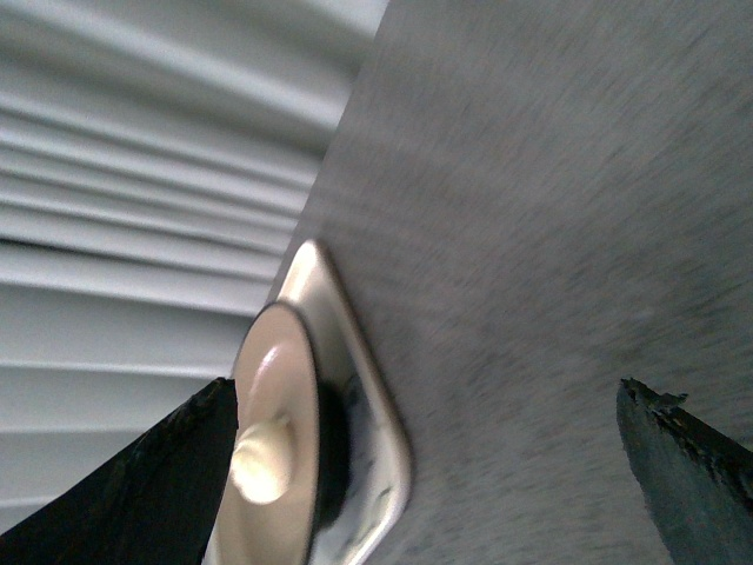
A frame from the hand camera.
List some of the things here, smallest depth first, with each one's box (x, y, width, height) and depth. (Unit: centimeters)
1. silver metal tray: [276, 240, 135, 325]; 27.9 cm
2. beige pot lid: [216, 303, 104, 262]; 36.9 cm
3. white corrugated panel: [0, 0, 386, 531]; 43.3 cm

